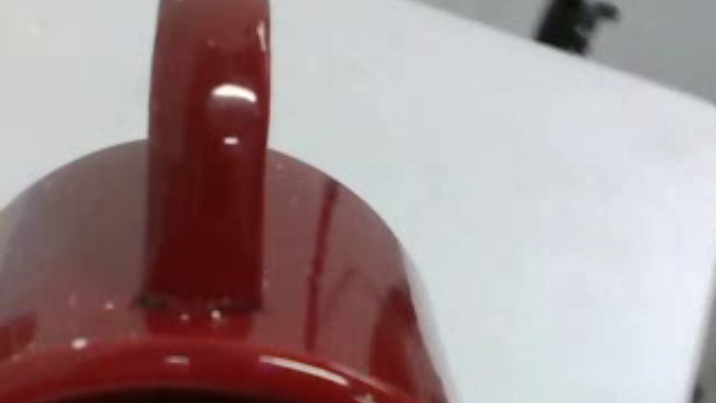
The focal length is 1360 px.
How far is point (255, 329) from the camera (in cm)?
14.0
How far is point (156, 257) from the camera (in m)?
0.143
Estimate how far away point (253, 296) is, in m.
0.145
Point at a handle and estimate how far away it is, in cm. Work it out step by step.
Pixel: (188, 52)
Endpoints: (150, 136), (267, 141)
Span in pixels = sqrt((267 - 150)^2 + (141 - 136)^2) = 117 px
Actual span ≈ 1.2 cm
Distance = focal length * actual span / span in pixels = 1360 * 1.2 / 117 = 13.9 cm
